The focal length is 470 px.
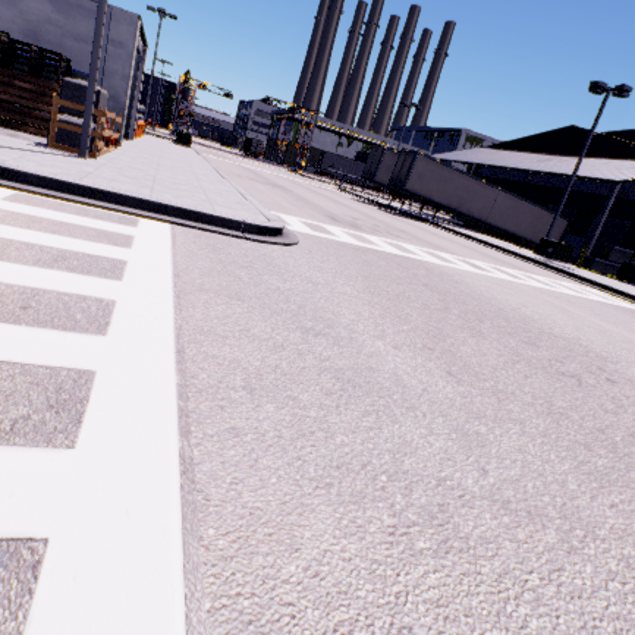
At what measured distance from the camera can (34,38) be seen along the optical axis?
55.6 feet

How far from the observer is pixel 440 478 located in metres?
3.04

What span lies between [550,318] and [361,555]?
8994mm

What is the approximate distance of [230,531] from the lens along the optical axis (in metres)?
2.15

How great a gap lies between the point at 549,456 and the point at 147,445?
3.05 meters

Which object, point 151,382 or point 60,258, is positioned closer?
point 151,382

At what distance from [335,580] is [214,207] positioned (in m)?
8.90

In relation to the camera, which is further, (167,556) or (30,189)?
(30,189)

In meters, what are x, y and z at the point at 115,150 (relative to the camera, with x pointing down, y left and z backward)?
(-6.13, 7.42, -16.86)

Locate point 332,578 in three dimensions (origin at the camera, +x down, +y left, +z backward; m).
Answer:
(1.13, -0.06, -2.07)

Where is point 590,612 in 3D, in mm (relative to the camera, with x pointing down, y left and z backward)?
(1413, -1308, -2319)

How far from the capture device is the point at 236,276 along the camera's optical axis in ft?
20.5

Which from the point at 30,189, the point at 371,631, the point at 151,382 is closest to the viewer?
the point at 371,631

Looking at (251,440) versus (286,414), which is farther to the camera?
(286,414)

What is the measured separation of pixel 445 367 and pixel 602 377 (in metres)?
2.90

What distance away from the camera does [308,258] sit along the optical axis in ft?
28.9

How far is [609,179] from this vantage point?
29.1 meters

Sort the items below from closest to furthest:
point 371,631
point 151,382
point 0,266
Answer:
point 371,631 < point 151,382 < point 0,266

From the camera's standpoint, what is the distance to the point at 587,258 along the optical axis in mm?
29658

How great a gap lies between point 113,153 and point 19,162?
7.61 metres

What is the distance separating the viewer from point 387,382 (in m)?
4.29

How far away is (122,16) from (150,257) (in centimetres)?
1635

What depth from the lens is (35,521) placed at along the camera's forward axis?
6.26 ft
